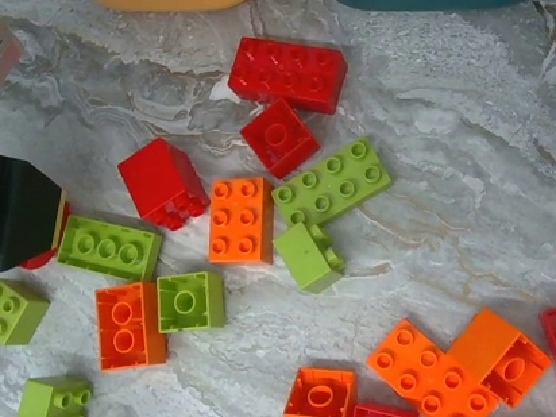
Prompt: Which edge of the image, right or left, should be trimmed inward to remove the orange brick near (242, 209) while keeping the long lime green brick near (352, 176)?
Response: left

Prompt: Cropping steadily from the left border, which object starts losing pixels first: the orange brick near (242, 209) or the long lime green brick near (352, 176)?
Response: the orange brick

